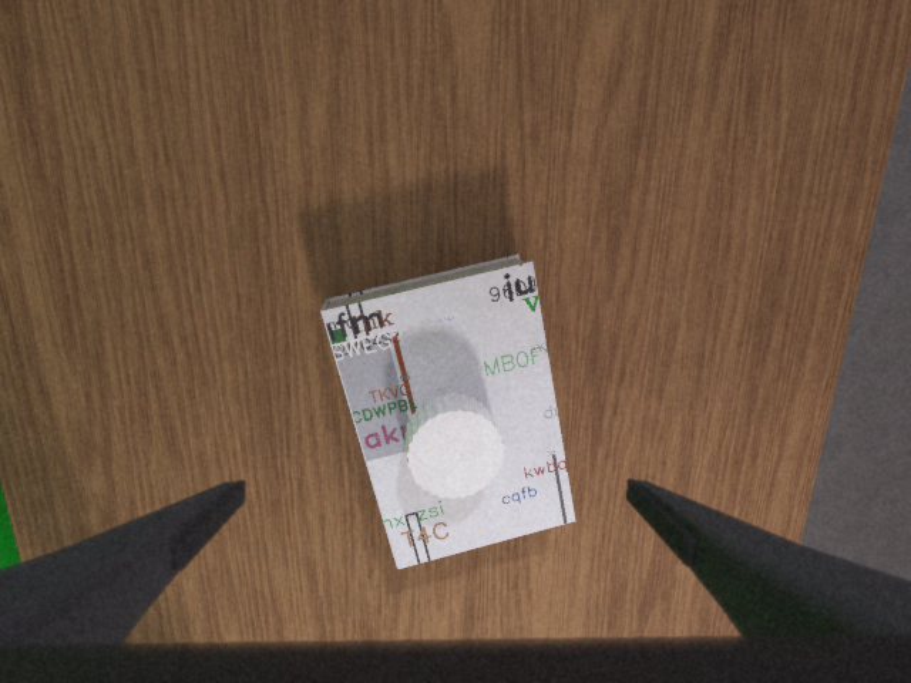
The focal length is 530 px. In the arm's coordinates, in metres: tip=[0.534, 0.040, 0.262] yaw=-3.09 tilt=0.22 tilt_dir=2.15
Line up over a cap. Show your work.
Cap: pixel (453, 446)
Going straight down, the gripper lands at: (404, 319)
Error right in the image ≈ 0.026 m
Error up in the image ≈ -0.068 m
Image right, in the arm's axes = (cos(yaw), sin(yaw)) = (cos(-3.09), sin(-3.09)) = (-0.999, -0.052)
Image up, in the arm's axes = (-sin(yaw), cos(yaw)) = (0.052, -0.999)
Move = error right × image right + error up × image up = 0.026 × (-0.999, -0.052) + (-0.068) × (0.052, -0.999) = (-0.030, 0.067) m
New position = tip + move = (0.534, 0.040) + (-0.030, 0.067) = (0.504, 0.107) m
Distance to move = √((-0.030)² + 0.067²) = 0.073 m
Already lined up (within 0.02 m)? 0.073 ≥ 0.02, so no
